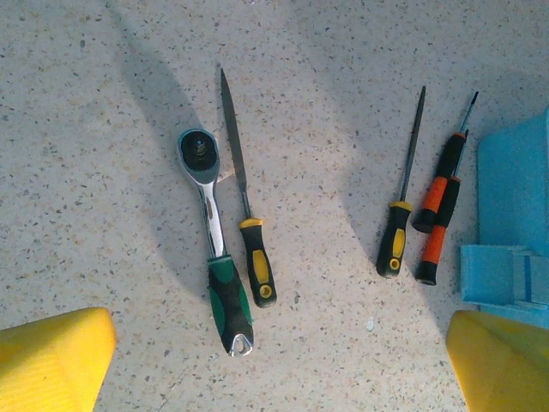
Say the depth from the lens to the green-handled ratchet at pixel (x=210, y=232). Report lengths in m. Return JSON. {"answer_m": 0.225}
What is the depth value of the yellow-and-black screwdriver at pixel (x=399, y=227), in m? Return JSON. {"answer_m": 0.259}
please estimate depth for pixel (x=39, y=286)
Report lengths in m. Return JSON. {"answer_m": 0.203}
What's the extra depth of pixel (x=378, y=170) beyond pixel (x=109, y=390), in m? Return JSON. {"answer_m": 0.069}
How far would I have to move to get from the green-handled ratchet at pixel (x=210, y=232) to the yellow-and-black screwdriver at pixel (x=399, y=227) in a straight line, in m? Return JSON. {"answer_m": 0.144}
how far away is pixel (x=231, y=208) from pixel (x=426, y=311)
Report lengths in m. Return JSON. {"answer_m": 0.180}
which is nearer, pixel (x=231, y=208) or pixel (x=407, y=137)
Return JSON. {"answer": "pixel (x=231, y=208)"}
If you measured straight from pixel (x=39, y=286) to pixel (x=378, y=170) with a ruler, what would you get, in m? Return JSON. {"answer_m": 0.254}
